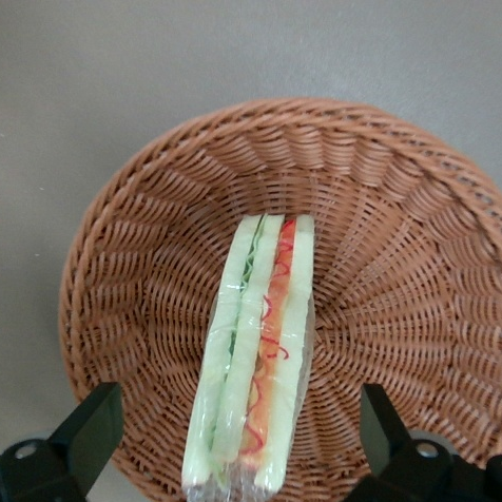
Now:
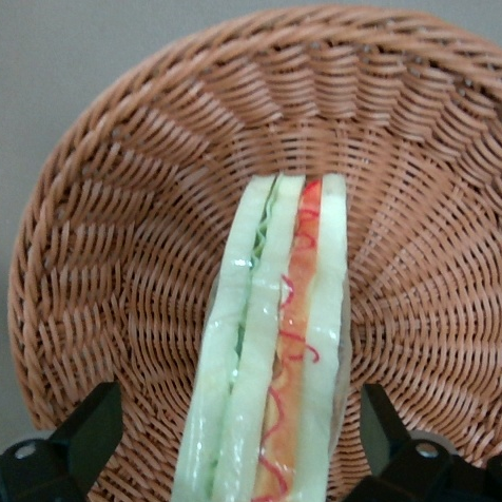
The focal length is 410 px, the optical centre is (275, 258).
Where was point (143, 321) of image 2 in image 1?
[160, 325]
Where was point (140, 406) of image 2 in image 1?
[158, 393]
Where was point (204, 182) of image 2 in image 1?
[206, 218]
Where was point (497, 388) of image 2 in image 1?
[441, 378]
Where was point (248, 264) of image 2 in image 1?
[239, 287]
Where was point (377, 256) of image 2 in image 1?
[341, 276]
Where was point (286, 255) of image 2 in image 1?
[267, 280]
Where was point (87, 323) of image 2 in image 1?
[117, 327]
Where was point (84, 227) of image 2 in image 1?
[115, 255]
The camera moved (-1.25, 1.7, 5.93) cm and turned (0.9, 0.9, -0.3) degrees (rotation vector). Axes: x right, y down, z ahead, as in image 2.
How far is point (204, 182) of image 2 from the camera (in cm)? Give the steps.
In image 1: (206, 218)
Lens distortion: small
With the camera's turn undone = (206, 218) rotated by (-0.9, -0.9, 0.3) degrees = (200, 224)
Disparity in y = 224 - 182 = 42 px
Pixels from centre = 224 - 258 = -34 px
Depth = (focal length * move down - pixels from centre * move ahead) / disparity = (410 * 1.7 - (-34) * 5.93) / 42 = (697 - (-201.62)) / 42 = 898.62 / 42 = 21.4 cm
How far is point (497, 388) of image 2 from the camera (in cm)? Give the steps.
In image 1: (441, 378)
Lens distortion: small
With the camera's turn undone = (441, 378) rotated by (-0.9, -0.9, 0.3) degrees = (434, 385)
Disparity in x = 434 - 497 = -63 px
Pixels from centre = 434 - 275 = 159 px
Depth = (focal length * move right - pixels from centre * move ahead) / disparity = (410 * (-1.25) - 159 * 5.93) / (-63) = (-512.5 - 942.87) / (-63) = -1455.37 / (-63) = 23.1 cm
